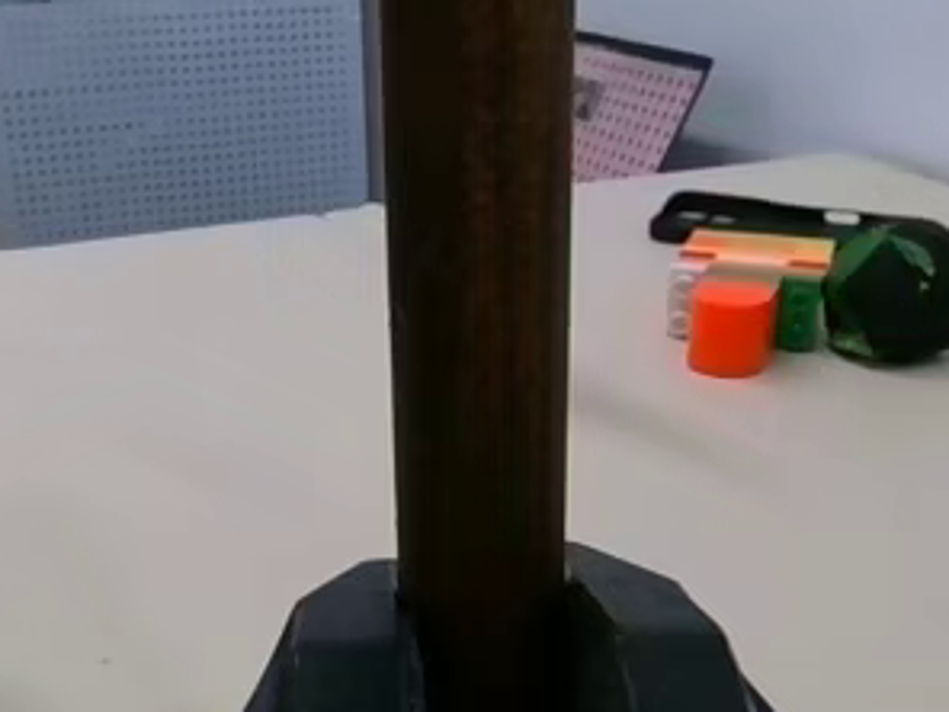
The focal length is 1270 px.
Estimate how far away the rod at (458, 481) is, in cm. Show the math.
Actual span ≈ 1.1 cm
Edge pixels: (395, 481), (565, 481)
Span in the image = 565 − 395 = 170 px
Distance from the camera = focal length × actual span ÷ span in the image = 1270 × 1.1 ÷ 170 = 8.2 cm
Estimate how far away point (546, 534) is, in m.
0.084
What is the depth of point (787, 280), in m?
0.519
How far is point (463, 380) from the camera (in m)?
0.080
